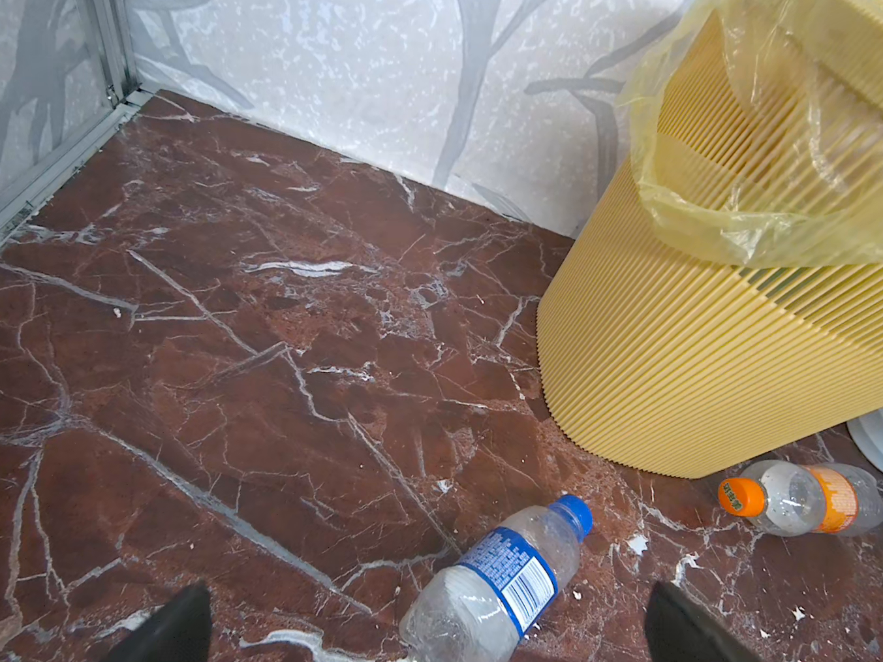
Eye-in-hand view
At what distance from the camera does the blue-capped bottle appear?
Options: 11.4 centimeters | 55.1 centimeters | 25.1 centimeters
25.1 centimeters
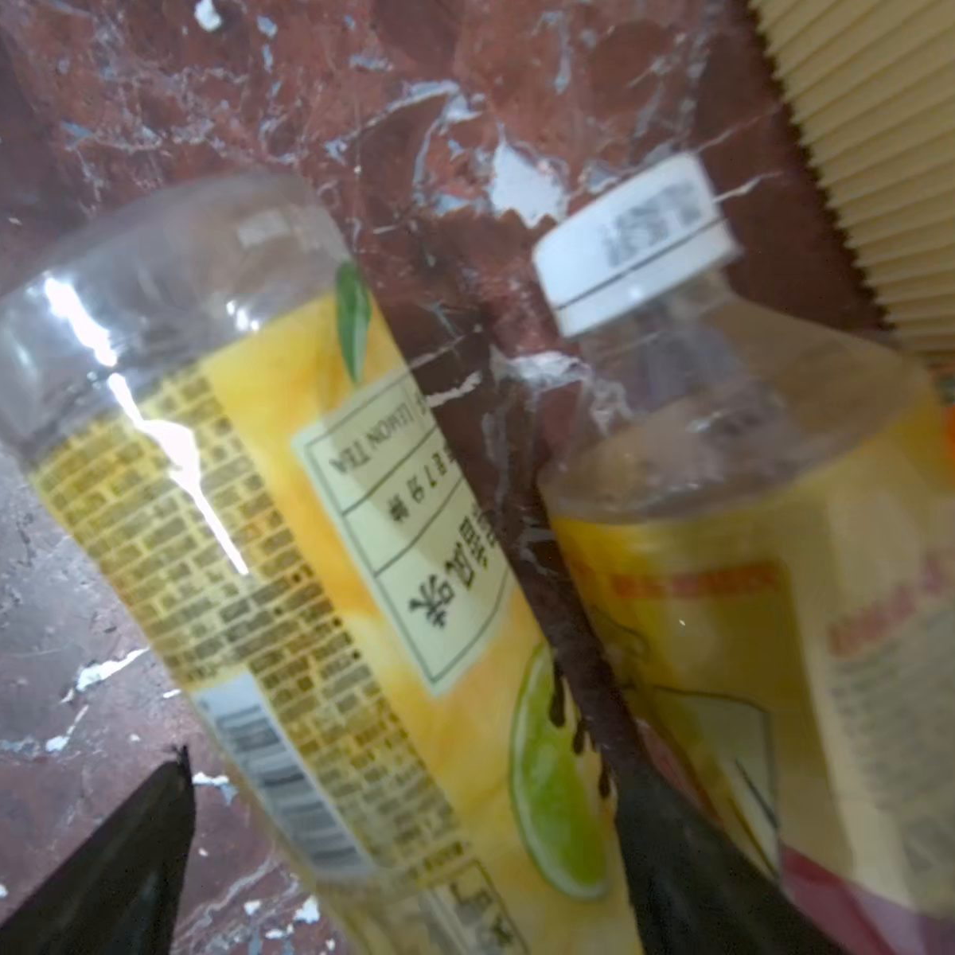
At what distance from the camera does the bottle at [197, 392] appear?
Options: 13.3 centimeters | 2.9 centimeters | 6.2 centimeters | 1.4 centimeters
6.2 centimeters
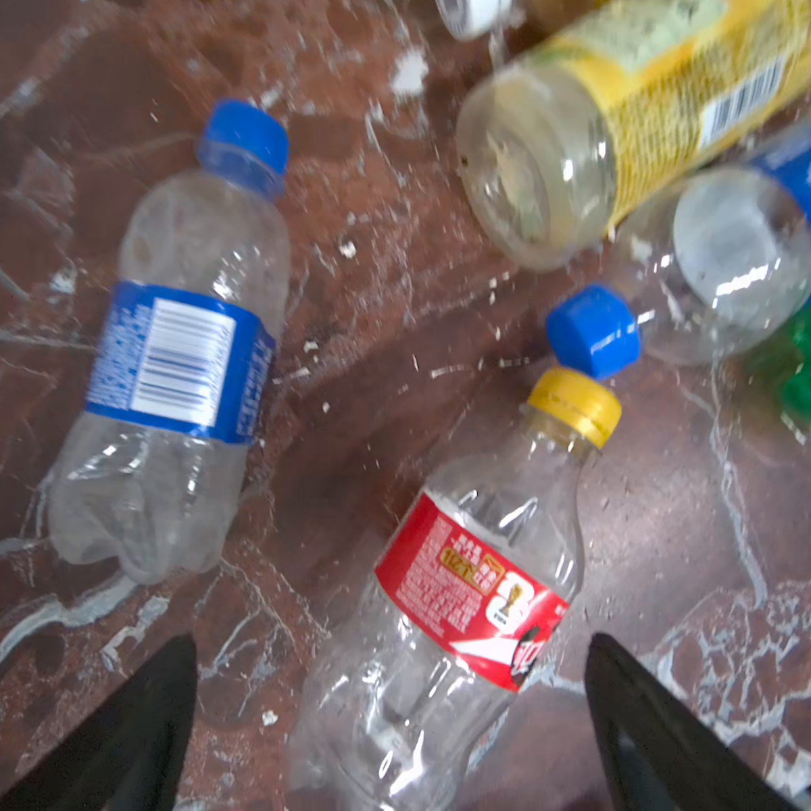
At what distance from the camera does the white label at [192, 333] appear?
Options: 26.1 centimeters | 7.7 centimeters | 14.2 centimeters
14.2 centimeters
